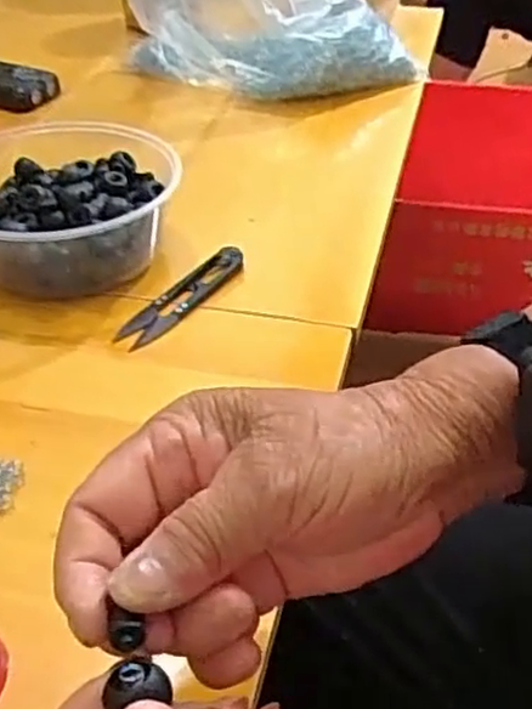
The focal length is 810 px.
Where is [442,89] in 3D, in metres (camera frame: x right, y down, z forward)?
(0.240, -0.357, 1.114)

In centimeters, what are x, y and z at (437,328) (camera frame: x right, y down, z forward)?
(19.9, -2.9, 92.7)

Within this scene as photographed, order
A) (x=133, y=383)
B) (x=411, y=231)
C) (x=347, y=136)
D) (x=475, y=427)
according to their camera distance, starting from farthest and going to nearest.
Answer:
(x=411, y=231) → (x=347, y=136) → (x=133, y=383) → (x=475, y=427)

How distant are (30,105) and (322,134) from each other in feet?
0.805

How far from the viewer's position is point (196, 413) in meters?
0.250

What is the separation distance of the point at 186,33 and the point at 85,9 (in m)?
0.216

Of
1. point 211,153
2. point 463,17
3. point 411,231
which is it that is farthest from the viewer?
point 463,17

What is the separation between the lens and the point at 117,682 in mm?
208

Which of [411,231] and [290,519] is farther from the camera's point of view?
[411,231]

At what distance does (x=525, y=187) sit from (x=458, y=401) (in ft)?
3.371

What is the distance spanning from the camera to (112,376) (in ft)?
1.420

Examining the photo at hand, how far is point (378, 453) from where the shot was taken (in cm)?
23.7

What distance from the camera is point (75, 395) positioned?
0.420 meters

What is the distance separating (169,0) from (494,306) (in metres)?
0.466

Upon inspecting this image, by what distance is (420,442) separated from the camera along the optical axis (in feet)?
0.802

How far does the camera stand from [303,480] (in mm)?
226

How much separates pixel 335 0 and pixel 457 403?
53.6cm

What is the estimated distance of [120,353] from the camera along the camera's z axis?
44.8 cm

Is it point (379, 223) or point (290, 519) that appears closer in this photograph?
point (290, 519)

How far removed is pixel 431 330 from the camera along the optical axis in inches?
36.48

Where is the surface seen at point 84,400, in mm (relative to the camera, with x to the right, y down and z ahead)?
(-93, 24, 417)

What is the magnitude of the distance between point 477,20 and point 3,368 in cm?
130.3
